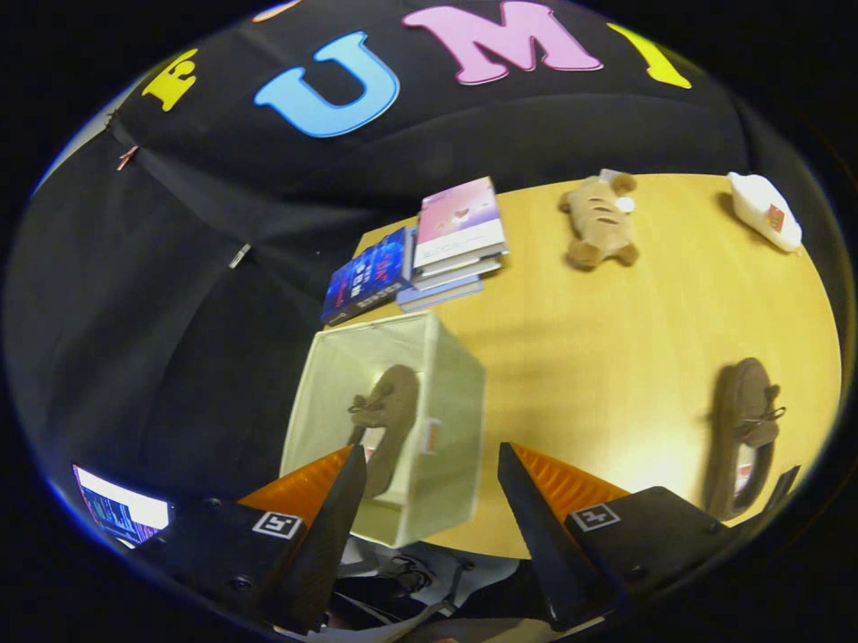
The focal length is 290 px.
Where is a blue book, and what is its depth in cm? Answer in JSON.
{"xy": [413, 300], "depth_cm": 55.0}
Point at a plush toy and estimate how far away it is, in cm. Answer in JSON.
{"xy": [596, 204], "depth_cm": 40.4}
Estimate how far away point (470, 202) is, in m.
0.522
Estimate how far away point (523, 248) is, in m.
0.528
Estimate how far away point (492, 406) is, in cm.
40.7
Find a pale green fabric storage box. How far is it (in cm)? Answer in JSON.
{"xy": [425, 503], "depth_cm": 23.1}
